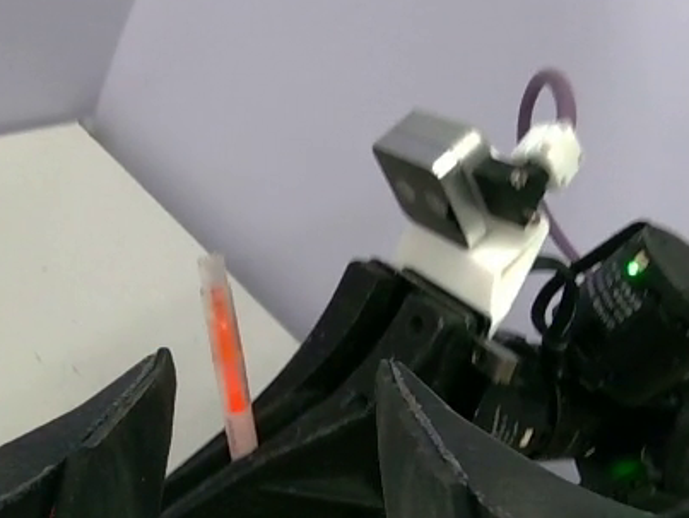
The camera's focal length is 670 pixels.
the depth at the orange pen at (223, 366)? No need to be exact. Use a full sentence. The orange pen at (223, 366) has a depth from the camera of 21 cm.
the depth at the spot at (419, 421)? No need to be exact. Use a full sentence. The spot at (419, 421) has a depth from the camera of 10 cm.
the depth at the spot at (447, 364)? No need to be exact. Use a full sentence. The spot at (447, 364) has a depth from the camera of 23 cm.
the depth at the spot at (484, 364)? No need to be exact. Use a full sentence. The spot at (484, 364) has a depth from the camera of 23 cm.
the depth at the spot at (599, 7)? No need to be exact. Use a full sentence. The spot at (599, 7) has a depth from the camera of 62 cm.
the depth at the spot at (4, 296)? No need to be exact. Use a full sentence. The spot at (4, 296) has a depth from the camera of 66 cm.
